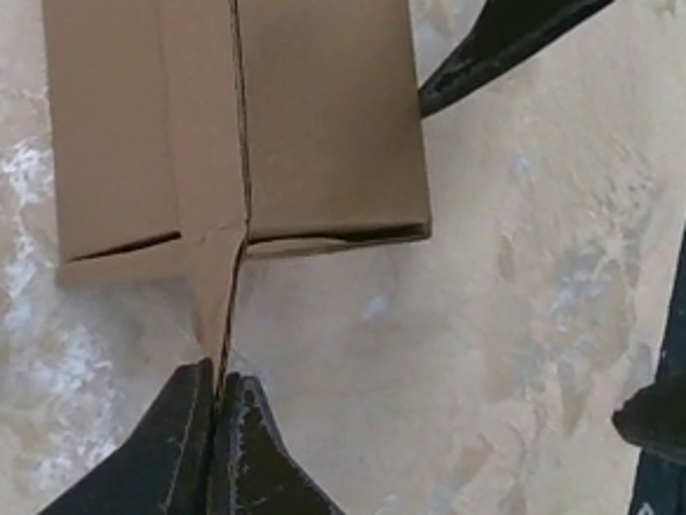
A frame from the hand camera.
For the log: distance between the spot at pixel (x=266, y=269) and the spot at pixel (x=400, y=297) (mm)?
44 millimetres
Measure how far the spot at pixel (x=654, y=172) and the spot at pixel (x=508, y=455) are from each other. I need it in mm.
112 millimetres
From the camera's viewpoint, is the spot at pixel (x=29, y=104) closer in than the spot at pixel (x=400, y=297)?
yes
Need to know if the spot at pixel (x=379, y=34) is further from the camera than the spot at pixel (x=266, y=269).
no
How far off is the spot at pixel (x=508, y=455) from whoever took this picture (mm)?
294 millimetres
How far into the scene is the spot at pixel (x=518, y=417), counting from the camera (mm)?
297 millimetres
